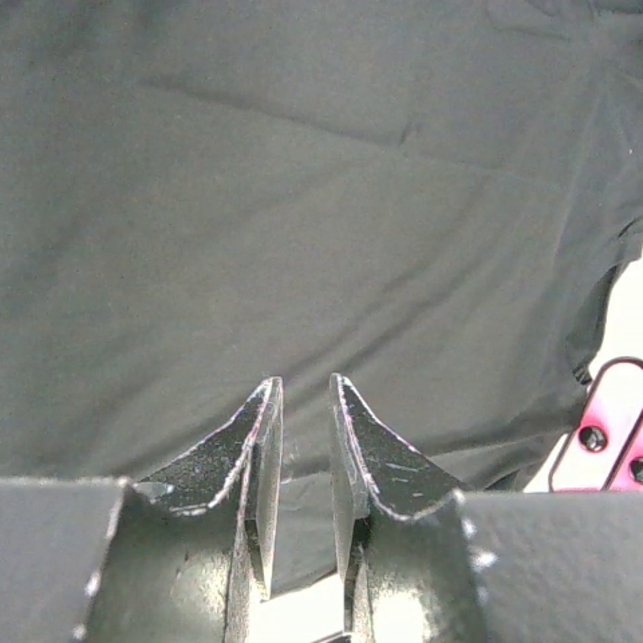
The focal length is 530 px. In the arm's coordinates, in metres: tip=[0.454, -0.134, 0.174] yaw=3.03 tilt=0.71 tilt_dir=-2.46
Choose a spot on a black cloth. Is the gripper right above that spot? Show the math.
Black cloth: pixel (148, 206)
Where the gripper would land: (149, 261)
Offset right in the picture ≈ 0.002 m
Offset up in the picture ≈ 0.028 m
Picture right, in the arm's axes = (cos(yaw), sin(yaw)) = (cos(3.03), sin(3.03)) = (-0.994, 0.111)
Picture up, in the arm's axes = (-sin(yaw), cos(yaw)) = (-0.111, -0.994)
Move = offset right * picture right + offset up * picture up = 0.002 * (-0.994, 0.111) + 0.028 * (-0.111, -0.994) = (-0.005, -0.028) m
Goal = tip + move = (0.454, -0.134) + (-0.005, -0.028) = (0.449, -0.162) m
Length of the move = sqrt((-0.005)^2 + (-0.028)^2) = 0.028 m
Lined up (within 0.02 m)? 0.028 >= 0.02, so no
